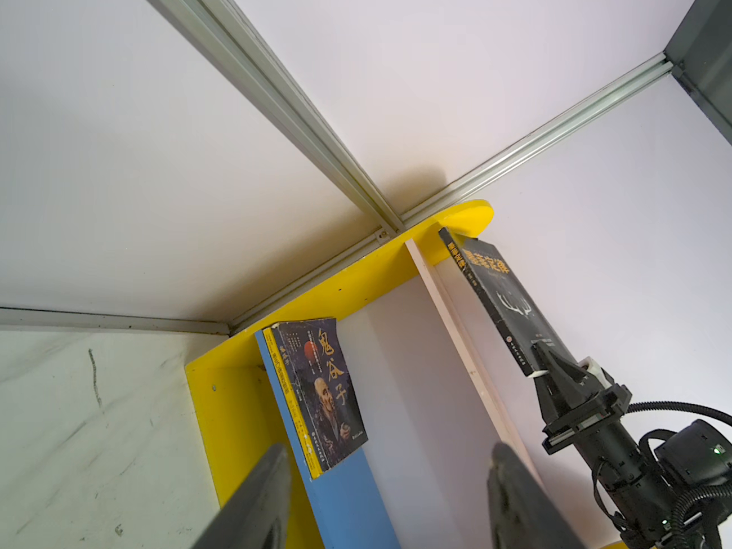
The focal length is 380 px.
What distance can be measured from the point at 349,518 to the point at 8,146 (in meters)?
0.562

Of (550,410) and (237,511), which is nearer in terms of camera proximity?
(237,511)

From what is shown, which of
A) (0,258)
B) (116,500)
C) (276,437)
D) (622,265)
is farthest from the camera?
(276,437)

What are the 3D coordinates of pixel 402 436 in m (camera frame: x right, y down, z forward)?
(0.069, 0.273, 0.704)

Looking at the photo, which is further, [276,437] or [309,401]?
[276,437]

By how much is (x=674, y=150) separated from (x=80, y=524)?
0.943m

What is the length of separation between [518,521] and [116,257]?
1.707ft

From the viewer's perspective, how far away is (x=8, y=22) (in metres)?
0.232

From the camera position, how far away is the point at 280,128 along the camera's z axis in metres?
0.395

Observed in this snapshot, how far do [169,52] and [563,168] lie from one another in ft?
2.092

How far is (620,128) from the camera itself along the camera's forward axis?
0.641 metres

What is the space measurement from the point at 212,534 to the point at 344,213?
568 mm

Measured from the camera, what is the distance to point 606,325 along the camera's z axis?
616mm

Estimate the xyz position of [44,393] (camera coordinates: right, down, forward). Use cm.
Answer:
(-34.2, 11.8, 44.2)

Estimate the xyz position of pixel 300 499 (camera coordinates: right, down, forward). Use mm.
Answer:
(-114, 376, 719)

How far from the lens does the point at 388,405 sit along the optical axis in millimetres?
720

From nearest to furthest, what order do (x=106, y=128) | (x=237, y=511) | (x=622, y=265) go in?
(x=237, y=511), (x=106, y=128), (x=622, y=265)

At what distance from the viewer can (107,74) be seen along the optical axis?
0.281 metres

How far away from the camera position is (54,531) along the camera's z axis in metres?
0.394

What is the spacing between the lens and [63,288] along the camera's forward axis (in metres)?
0.486

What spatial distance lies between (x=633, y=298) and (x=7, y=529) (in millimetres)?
812

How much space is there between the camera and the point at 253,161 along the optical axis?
0.426 m
